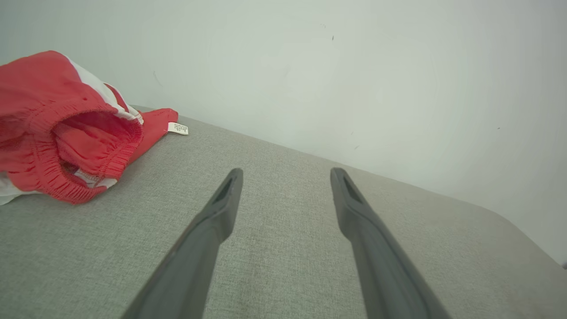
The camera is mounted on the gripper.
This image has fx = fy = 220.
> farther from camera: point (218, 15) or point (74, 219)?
point (218, 15)
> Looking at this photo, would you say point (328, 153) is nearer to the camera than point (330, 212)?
No
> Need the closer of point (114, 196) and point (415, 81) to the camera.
point (114, 196)
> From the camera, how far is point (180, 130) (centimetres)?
38.4
